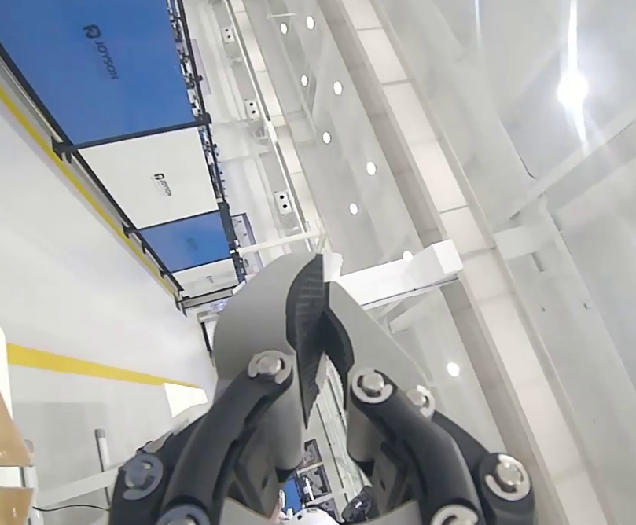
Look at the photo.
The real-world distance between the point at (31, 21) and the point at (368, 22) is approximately thirty-one feet.
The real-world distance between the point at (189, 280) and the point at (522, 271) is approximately twenty-four feet.
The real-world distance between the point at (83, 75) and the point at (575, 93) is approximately twenty-six feet.
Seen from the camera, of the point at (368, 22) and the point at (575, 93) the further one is the point at (368, 22).
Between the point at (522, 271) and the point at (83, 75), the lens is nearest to the point at (83, 75).
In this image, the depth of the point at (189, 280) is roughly twenty feet.
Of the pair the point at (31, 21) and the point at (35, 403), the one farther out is the point at (31, 21).
